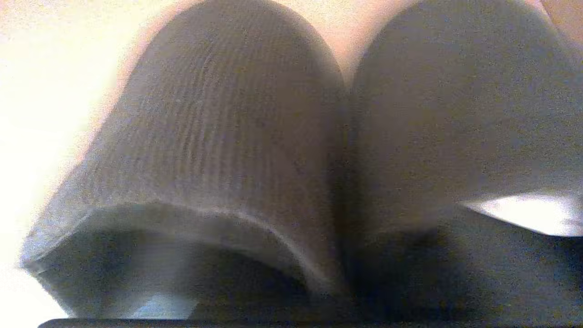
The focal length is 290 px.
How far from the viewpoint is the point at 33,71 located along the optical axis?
0.444 feet

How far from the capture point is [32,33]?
134mm

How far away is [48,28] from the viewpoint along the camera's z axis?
0.14 metres

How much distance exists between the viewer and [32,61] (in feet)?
0.44
